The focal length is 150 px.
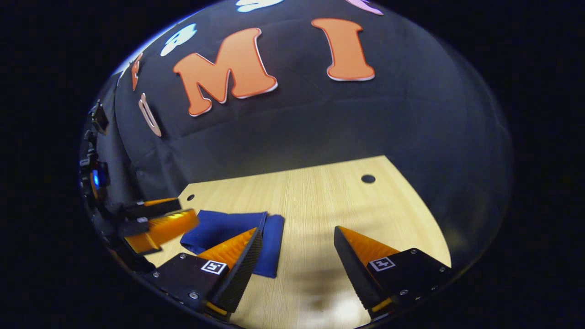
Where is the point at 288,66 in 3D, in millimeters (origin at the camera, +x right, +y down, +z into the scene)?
(-14, -338, 330)

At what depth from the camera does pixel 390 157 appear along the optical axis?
21.26 inches

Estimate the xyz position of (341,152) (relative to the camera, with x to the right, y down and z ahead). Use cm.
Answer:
(18.9, -6.8, 55.3)

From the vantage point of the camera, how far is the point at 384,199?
1.207 feet

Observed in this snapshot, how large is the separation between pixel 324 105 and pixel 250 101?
0.785 feet

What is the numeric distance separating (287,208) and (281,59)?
1.742 ft

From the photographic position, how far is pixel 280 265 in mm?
287

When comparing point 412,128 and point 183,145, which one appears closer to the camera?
point 412,128

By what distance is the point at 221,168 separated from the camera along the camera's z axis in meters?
0.662

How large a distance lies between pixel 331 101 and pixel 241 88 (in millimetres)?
293

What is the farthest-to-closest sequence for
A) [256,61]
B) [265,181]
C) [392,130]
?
[265,181], [392,130], [256,61]

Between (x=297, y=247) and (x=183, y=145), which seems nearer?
(x=297, y=247)

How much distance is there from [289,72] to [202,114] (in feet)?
1.196

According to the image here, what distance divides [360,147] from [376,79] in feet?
0.988

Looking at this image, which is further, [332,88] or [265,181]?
[265,181]

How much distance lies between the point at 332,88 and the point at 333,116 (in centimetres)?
10.9

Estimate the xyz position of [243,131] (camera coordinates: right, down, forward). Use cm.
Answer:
(-18.7, -15.6, 50.9)

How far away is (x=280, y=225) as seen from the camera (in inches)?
15.21

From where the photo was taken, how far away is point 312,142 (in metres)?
0.530

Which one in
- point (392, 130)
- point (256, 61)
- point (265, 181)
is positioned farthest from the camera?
point (265, 181)

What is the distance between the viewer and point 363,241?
0.101m

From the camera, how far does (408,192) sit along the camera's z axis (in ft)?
1.144

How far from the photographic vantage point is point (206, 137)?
53.0cm
